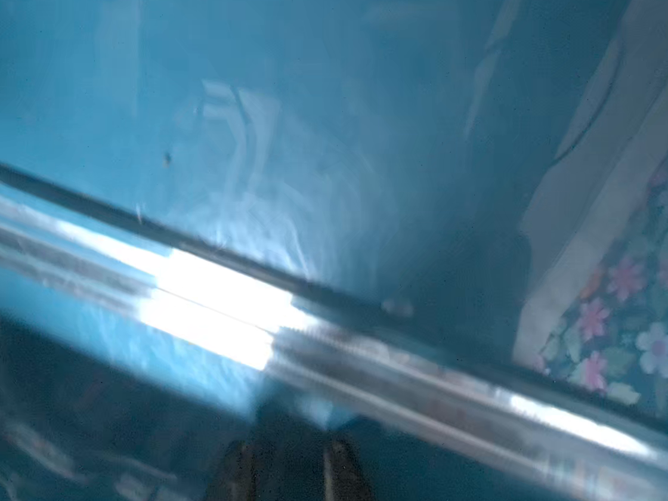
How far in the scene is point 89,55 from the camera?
0.064 m

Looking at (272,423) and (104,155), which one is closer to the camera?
(104,155)

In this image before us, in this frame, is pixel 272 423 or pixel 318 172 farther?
pixel 272 423

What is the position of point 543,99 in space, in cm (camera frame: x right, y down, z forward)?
(3.2, -2.2, 6.7)

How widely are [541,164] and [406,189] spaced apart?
2.2cm

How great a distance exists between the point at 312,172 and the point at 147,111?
0.032 m

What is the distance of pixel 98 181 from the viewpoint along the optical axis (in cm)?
7.5

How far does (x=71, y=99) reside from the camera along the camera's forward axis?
6.7 cm

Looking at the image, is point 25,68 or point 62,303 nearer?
point 25,68

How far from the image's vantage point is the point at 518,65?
0.212 ft

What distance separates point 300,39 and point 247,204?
2.9cm

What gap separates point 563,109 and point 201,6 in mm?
59

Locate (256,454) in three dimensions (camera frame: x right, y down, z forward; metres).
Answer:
(-0.019, 0.047, 0.098)

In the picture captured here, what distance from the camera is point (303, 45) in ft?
0.210

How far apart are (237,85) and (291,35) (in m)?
0.012

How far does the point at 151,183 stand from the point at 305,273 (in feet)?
0.116

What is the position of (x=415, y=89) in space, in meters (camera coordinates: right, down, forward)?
(0.013, -0.024, 0.066)

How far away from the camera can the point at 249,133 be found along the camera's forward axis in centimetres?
7.0

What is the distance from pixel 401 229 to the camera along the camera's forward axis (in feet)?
0.252

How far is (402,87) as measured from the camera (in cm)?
6.6

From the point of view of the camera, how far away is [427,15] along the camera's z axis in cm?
6.2
